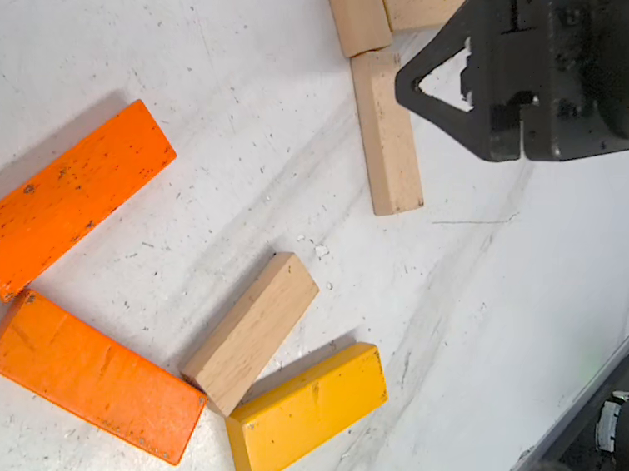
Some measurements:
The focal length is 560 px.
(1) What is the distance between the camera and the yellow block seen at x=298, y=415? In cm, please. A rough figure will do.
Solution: 27
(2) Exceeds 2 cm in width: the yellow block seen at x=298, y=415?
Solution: Yes.
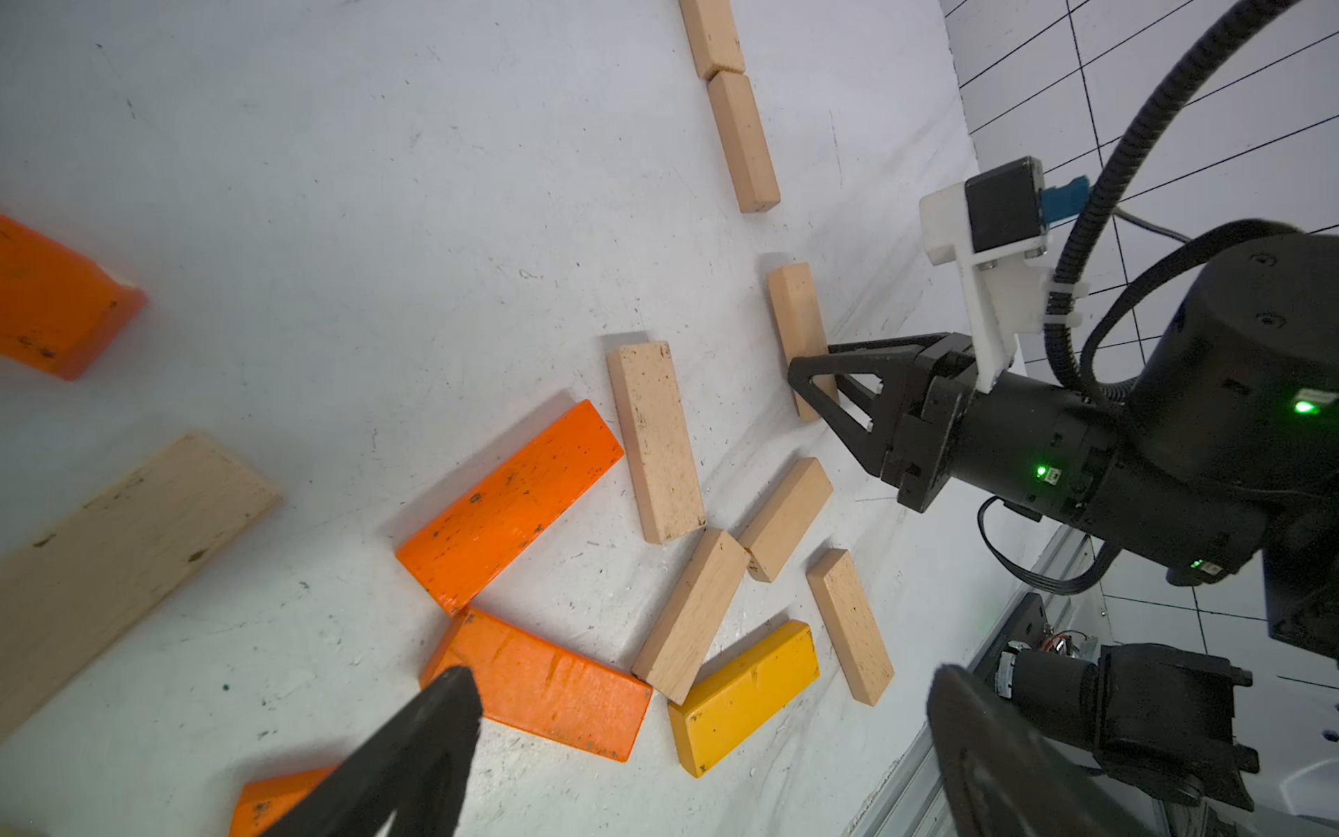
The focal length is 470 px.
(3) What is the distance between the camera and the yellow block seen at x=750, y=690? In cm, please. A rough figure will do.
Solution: 24
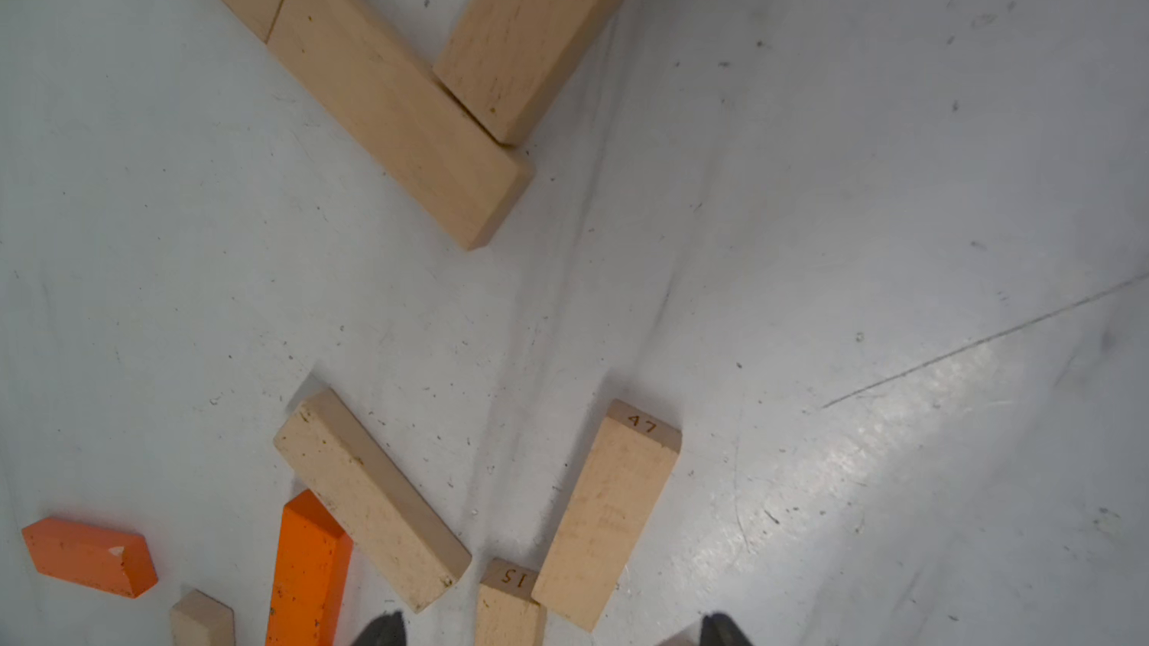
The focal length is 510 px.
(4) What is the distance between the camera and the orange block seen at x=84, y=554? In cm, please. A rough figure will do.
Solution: 29
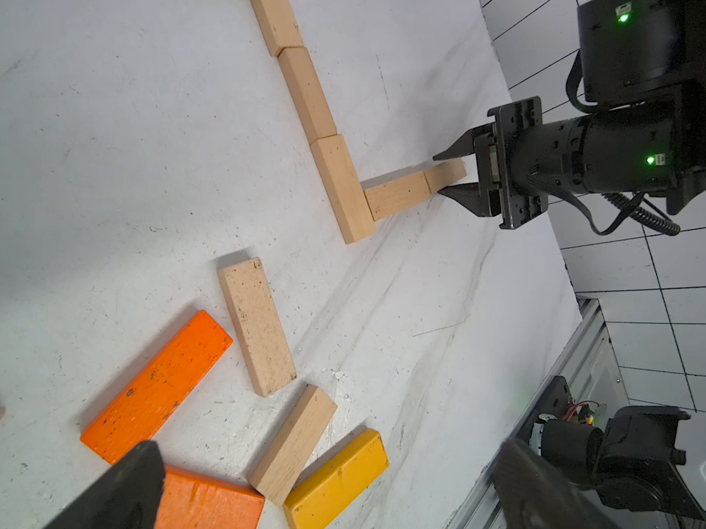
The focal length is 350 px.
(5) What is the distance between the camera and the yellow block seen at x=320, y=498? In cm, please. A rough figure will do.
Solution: 25
